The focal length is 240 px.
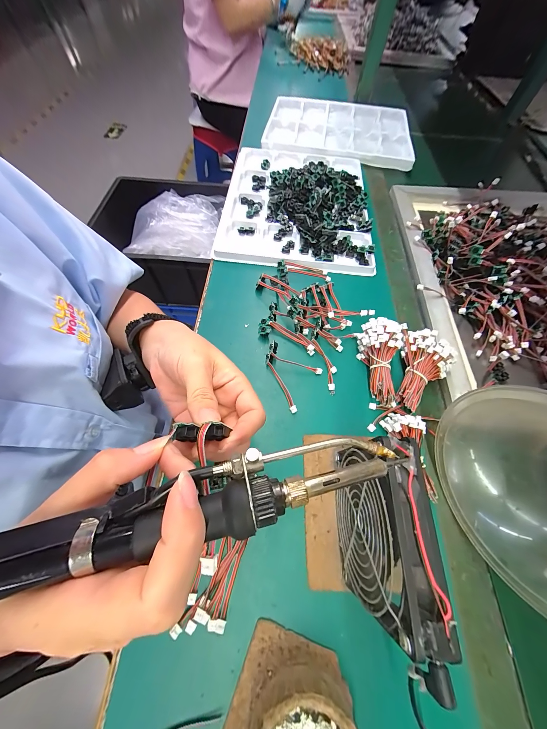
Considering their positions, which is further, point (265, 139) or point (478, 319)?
point (265, 139)

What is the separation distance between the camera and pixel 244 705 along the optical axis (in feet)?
0.649

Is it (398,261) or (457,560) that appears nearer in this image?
(457,560)

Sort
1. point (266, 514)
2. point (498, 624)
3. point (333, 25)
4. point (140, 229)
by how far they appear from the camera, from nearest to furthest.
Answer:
1. point (266, 514)
2. point (498, 624)
3. point (140, 229)
4. point (333, 25)

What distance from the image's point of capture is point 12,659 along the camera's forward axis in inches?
4.76

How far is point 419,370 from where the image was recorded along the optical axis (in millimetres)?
317

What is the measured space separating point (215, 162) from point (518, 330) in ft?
5.421

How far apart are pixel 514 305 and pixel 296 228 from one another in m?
0.364

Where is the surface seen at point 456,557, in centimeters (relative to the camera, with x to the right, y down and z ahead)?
(18.8, 19.9, 25.0)

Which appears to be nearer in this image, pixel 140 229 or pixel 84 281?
pixel 84 281

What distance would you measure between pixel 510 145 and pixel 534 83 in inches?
5.16

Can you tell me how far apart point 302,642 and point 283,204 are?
60.2 cm

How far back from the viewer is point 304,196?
18.39 inches

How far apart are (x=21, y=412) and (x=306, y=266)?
39.9 cm

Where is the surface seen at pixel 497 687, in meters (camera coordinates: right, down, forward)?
(0.193, 0.278, 0.209)

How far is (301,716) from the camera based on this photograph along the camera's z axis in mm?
191

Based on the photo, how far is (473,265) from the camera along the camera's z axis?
0.411 m

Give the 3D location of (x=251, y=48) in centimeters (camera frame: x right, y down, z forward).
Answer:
(-8.0, -115.3, 88.9)

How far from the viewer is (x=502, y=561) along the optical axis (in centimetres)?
21.9

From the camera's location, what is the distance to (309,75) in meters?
0.866

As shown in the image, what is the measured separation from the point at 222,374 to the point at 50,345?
0.436 feet

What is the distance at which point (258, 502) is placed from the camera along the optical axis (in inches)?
3.99

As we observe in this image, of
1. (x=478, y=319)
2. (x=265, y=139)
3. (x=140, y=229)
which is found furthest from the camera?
(x=140, y=229)
